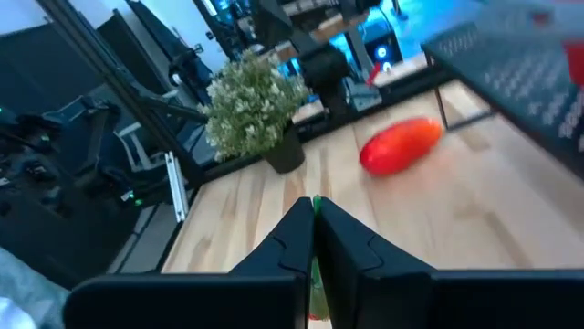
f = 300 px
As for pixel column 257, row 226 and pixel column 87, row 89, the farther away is pixel column 87, row 89.
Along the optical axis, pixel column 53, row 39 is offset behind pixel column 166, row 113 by 182.5 cm.
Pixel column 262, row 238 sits 44.9 cm from the camera.
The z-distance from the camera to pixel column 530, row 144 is 34.7 cm.
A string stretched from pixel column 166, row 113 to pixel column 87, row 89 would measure 254.7 cm.
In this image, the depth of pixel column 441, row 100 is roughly 46.5 cm.
